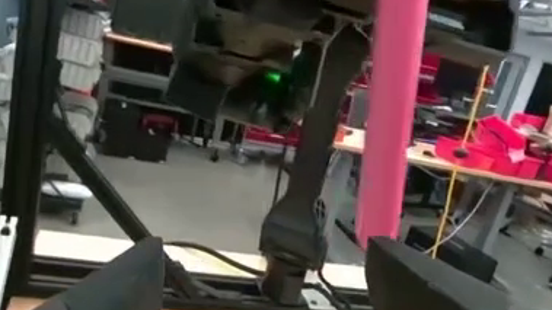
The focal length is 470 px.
how far is the pinkish handle seen at x=389, y=187 from pixel x=418, y=226 in real life
Use feet. Leave out the unit. 11.2
Which one's nearer, the pinkish handle seen at x=389, y=187 or pixel x=551, y=57? pinkish handle seen at x=389, y=187
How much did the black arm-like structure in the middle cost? Can't tell from the photo.
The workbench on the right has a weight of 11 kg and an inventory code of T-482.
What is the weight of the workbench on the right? 11 kg
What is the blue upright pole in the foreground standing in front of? The upright pole-like object in the foreground is pink, not blue.
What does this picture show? A cluttered workshop or lab seen from a gripper's camera, with dark gripper fingers at the bottom, a pink pole-like object in front, a black arm-like structure on a metal frame, and workbenches with red bins behind.
